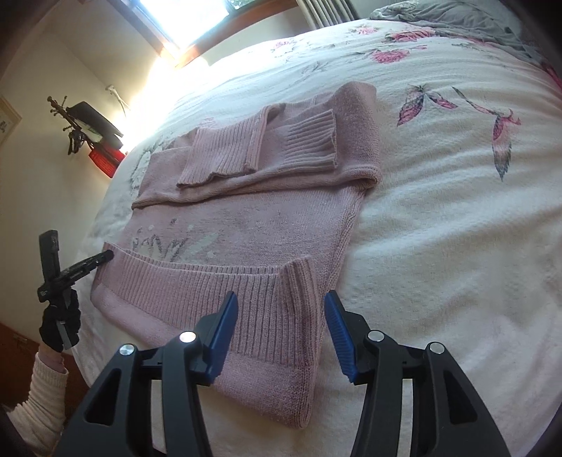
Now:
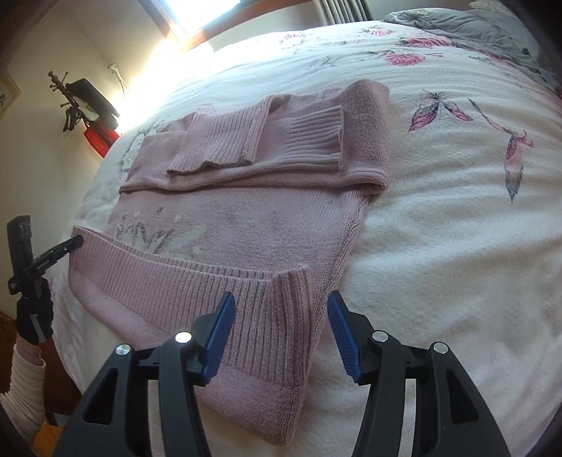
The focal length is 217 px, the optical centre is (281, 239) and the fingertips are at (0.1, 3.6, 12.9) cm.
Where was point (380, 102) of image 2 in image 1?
[367, 101]
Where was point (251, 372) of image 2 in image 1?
[266, 359]
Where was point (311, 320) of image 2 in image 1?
[316, 304]
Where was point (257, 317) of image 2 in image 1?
[269, 308]
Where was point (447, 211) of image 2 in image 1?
[437, 196]
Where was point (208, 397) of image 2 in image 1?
[227, 387]
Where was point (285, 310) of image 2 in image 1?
[292, 297]
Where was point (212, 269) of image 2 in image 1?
[226, 269]
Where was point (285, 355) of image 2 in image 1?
[295, 337]
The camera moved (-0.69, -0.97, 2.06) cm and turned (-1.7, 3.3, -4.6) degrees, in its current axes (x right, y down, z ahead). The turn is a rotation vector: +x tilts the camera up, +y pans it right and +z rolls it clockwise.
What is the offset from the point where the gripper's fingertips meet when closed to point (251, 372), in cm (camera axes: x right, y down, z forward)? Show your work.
Same point in image 1: (266, 359)
Lens distortion: too large to triangulate
Estimated depth ≈ 14.3 cm
Right of the camera ≈ -2.3 cm
Down from the camera ≈ 10.3 cm
Offset = (right, down, depth) − fingertips = (-2.3, 10.3, 14.3) − (0.1, 3.6, 12.9) = (-2.4, 6.7, 1.4) cm
Between the fingers? no
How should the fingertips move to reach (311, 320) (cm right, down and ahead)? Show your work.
Same point in image 1: (316, 304)
Lens distortion: too large to triangulate
Estimated depth ≈ 14.5 cm
Right of the camera ≈ 2.1 cm
Down from the camera ≈ 5.8 cm
Offset = (right, down, depth) − fingertips = (2.1, 5.8, 14.5) − (0.1, 3.6, 12.9) = (2.0, 2.2, 1.6) cm
Between the fingers? no
